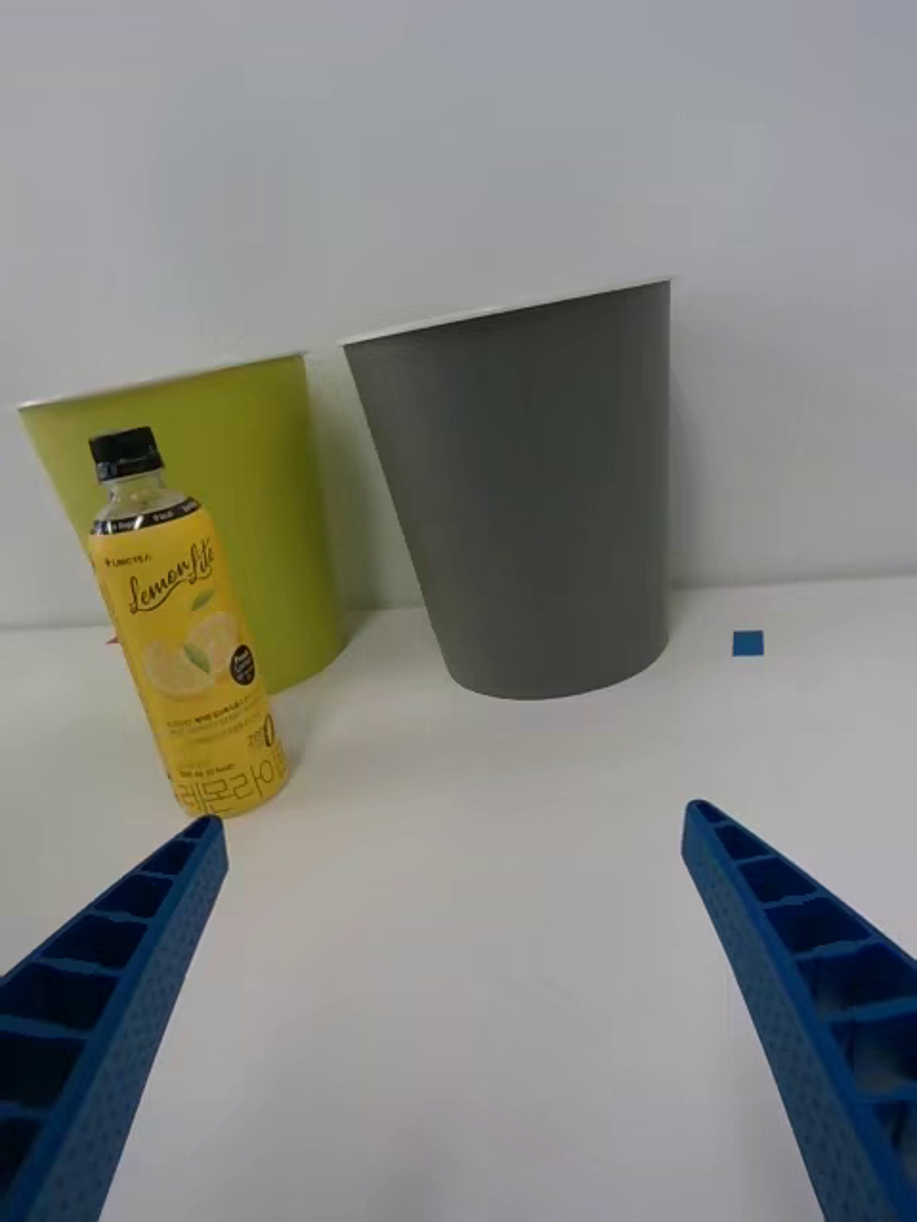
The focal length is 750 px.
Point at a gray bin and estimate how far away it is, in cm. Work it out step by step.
Position in the image: (532, 493)
Edge pixels: (505, 310), (575, 693)
Size in the image = sqrt((575 - 505)^2 + (693 - 310)^2) = 389 px
Actual size: about 22.9 cm
Distance = focal length * actual size / size in the image = 750 * 22.9 / 389 = 44.2 cm
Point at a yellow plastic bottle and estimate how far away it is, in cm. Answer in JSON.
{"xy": [184, 631], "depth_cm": 36.7}
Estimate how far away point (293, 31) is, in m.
0.507
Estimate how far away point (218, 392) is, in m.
0.464
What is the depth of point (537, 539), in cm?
42.8
